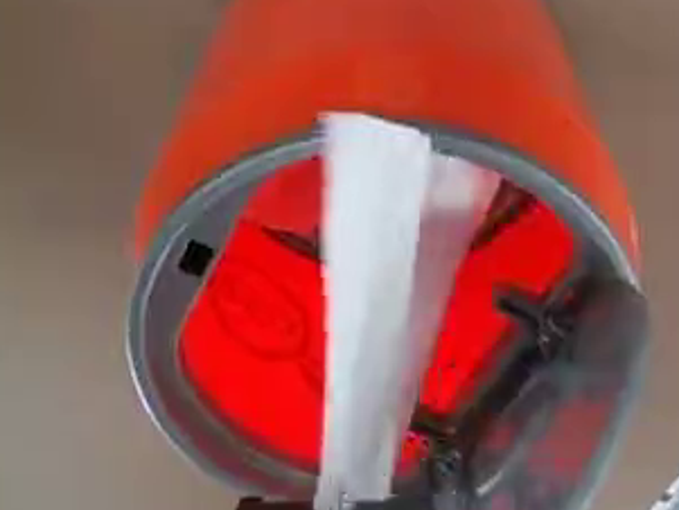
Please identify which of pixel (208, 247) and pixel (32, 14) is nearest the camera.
Of pixel (208, 247) and pixel (32, 14), the shallower in depth is pixel (208, 247).
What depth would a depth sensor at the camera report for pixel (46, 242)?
Along the camera's viewing axis, pixel (46, 242) is 507 millimetres out.
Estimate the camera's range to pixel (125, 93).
In camera coordinates, pixel (125, 93) has a depth of 456 millimetres.
